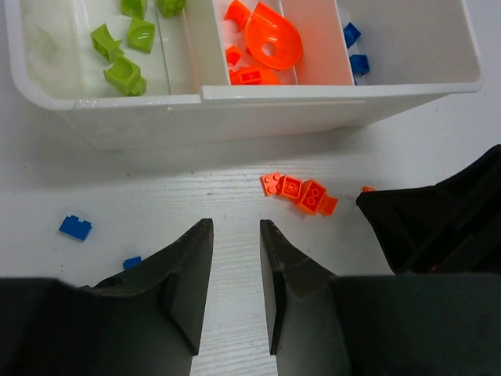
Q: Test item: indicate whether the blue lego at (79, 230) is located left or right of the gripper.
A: Left
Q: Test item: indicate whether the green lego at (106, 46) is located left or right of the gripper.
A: Left
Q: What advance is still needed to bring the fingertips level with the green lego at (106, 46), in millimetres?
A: 119 millimetres
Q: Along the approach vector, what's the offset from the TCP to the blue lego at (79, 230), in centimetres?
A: 1.9 centimetres
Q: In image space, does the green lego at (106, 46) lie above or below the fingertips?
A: Above
